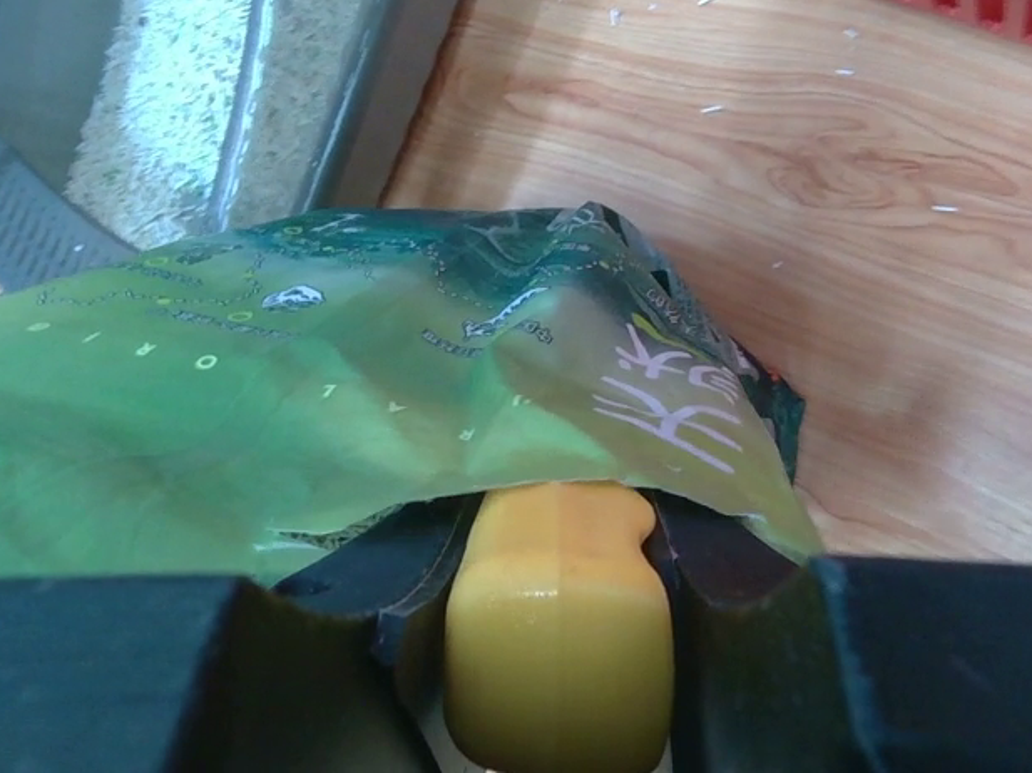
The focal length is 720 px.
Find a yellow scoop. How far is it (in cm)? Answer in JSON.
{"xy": [559, 651], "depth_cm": 7.2}
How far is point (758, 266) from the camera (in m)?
0.28
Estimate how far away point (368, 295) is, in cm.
17.1
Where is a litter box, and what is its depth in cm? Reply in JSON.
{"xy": [174, 104], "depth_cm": 40.7}
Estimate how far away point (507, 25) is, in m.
0.32
